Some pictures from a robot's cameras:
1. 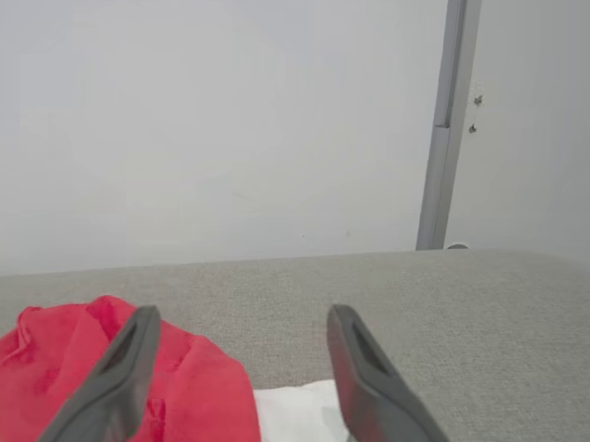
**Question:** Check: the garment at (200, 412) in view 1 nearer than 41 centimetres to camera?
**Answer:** yes

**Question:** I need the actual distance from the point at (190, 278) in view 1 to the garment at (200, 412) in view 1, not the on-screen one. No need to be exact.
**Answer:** 22 centimetres

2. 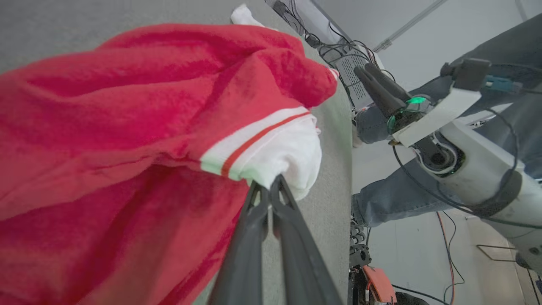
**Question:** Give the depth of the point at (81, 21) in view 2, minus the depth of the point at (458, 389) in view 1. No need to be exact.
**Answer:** -12 centimetres

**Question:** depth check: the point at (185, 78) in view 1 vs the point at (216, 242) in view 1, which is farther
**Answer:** the point at (216, 242) in view 1

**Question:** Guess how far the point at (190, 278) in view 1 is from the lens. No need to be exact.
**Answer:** 39 centimetres

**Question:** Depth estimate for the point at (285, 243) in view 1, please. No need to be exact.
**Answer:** 61 centimetres

